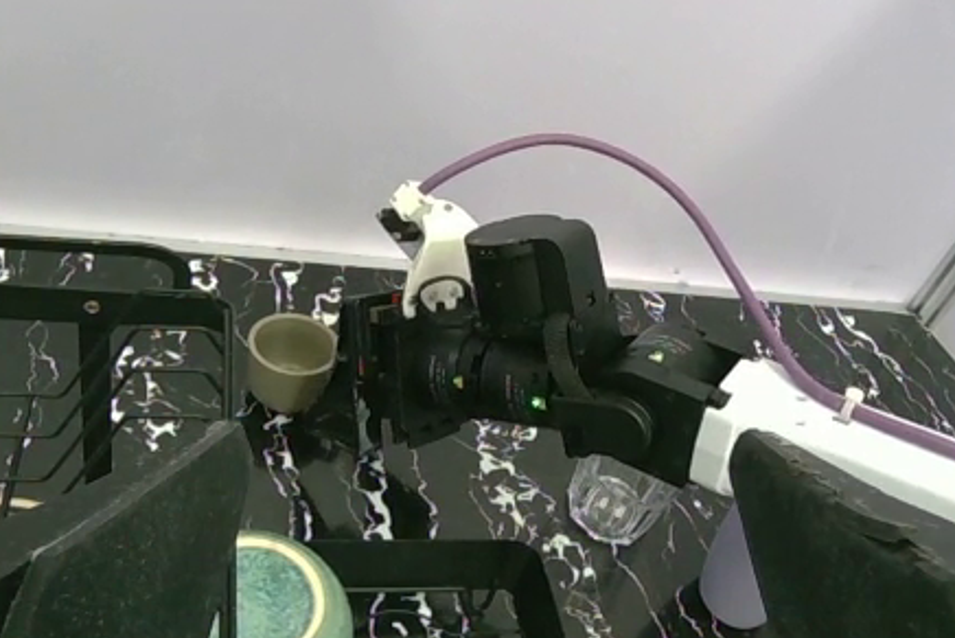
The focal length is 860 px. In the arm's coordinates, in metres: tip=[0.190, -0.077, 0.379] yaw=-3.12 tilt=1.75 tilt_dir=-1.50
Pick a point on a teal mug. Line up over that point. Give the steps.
Teal mug: at (274, 628)
Going straight down, the gripper lands: below the picture
Error right in the picture ~ -0.036 m
Error up in the picture ~ 0.122 m
Picture right, in the arm's axes = (cos(yaw), sin(yaw)) = (cos(-3.12), sin(-3.12)) = (-1.000, -0.022)
Picture up, in the arm's axes = (-sin(yaw), cos(yaw)) = (0.022, -1.000)
Move = error right * picture right + error up * picture up = -0.036 * (-1.000, -0.022) + 0.122 * (0.022, -1.000) = (0.039, -0.121) m
New position = tip + move = (0.190, -0.077) + (0.039, -0.121) = (0.229, -0.198) m
Length of the move = sqrt(0.039**2 + (-0.121)**2) = 0.127 m
Lined up already (within 0.02 m)? 0.127 >= 0.02, so no
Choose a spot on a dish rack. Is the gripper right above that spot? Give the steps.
Dish rack: at (18, 303)
Going straight down, the gripper lands: below the picture
Error right in the picture ~ -0.159 m
Error up in the picture ~ 0.163 m
Picture right, in the arm's axes = (cos(yaw), sin(yaw)) = (cos(-3.12), sin(-3.12)) = (-1.000, -0.022)
Picture up, in the arm's axes = (-sin(yaw), cos(yaw)) = (0.022, -1.000)
Move = error right * picture right + error up * picture up = -0.159 * (-1.000, -0.022) + 0.163 * (0.022, -1.000) = (0.163, -0.160) m
New position = tip + move = (0.190, -0.077) + (0.163, -0.160) = (0.353, -0.237) m
Length of the move = sqrt(0.163**2 + (-0.160)**2) = 0.228 m
Lined up (within 0.02 m)? 0.228 >= 0.02, so no
